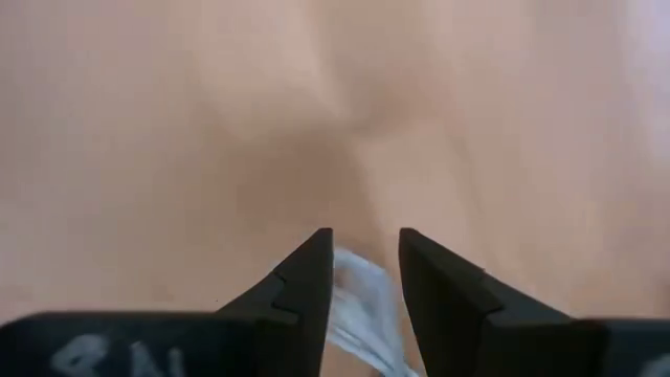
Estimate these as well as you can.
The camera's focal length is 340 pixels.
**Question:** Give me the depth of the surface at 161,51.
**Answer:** 14.2 centimetres

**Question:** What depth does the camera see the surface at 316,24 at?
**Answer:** 15.1 centimetres

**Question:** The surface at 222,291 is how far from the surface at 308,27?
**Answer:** 13.1 centimetres

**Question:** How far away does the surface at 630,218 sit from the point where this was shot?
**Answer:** 20.8 centimetres

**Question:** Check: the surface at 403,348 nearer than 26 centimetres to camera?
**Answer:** Yes

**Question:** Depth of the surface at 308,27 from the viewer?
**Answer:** 15.1 centimetres

